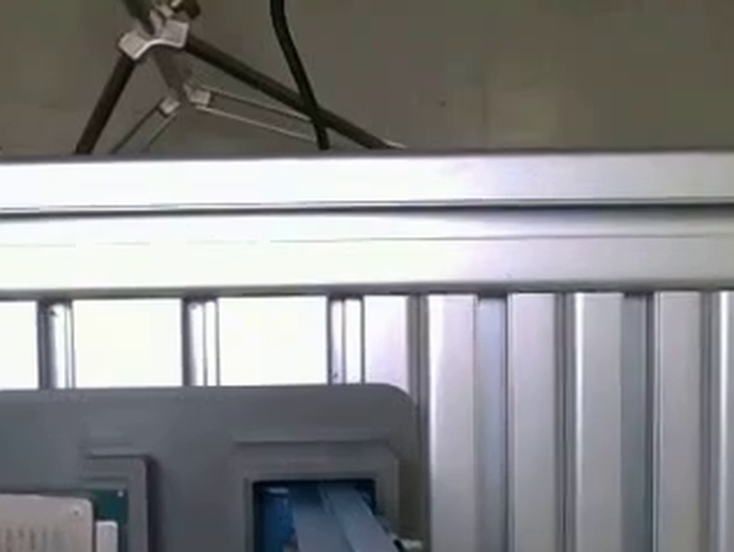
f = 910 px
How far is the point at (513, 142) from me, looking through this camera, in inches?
42.8 inches
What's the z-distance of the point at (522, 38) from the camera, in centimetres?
109.8 centimetres
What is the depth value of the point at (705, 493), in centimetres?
24.9 centimetres
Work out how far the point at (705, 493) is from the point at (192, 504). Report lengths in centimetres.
14.0 centimetres
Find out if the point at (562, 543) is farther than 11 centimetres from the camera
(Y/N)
Y
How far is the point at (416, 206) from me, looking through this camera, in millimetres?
251 millimetres
